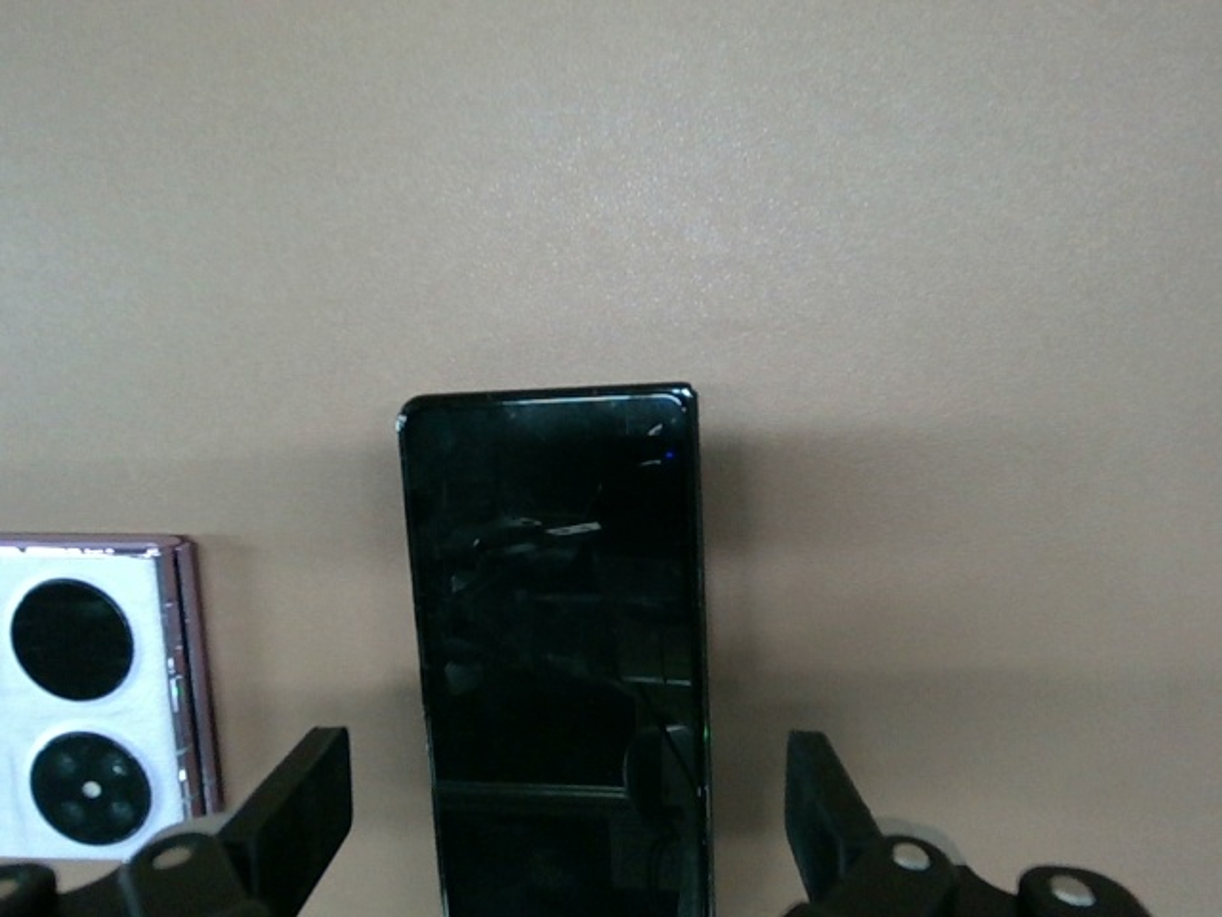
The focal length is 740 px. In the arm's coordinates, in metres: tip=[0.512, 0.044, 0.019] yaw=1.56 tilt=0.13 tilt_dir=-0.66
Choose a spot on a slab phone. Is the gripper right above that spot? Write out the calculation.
Slab phone: pixel (556, 650)
Going straight down, the gripper lands at: (578, 716)
Error right in the picture ≈ -0.004 m
Error up in the picture ≈ 0.016 m
Picture right, in the arm's axes = (cos(yaw), sin(yaw)) = (cos(1.56), sin(1.56)) = (0.011, 1.000)
Picture up, in the arm's axes = (-sin(yaw), cos(yaw)) = (-1.000, 0.011)
Move = error right × picture right + error up × picture up = -0.004 × (0.011, 1.000) + 0.016 × (-1.000, 0.011) = (-0.016, -0.004) m
Target = tip + move = (0.512, 0.044) + (-0.016, -0.004) = (0.496, 0.040) m
Length of the move = √((-0.016)² + (-0.004)²) = 0.016 m
Lined up (within 0.02 m)? 0.016 < 0.02, so yes
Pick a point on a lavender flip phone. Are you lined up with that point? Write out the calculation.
Lavender flip phone: pixel (96, 696)
Going straight down, the gripper lands at: (578, 716)
Error right in the picture ≈ -0.122 m
Error up in the picture ≈ 0.003 m
Picture right, in the arm's axes = (cos(yaw), sin(yaw)) = (cos(1.56), sin(1.56)) = (0.011, 1.000)
Picture up, in the arm's axes = (-sin(yaw), cos(yaw)) = (-1.000, 0.011)
Move = error right × picture right + error up × picture up = -0.122 × (0.011, 1.000) + 0.003 × (-1.000, 0.011) = (-0.004, -0.122) m
Target = tip + move = (0.512, 0.044) + (-0.004, -0.122) = (0.508, -0.078) m
Length of the move = √((-0.004)² + (-0.122)²) = 0.122 m
Lined up (within 0.02 m)? 0.122 ≥ 0.02, so no
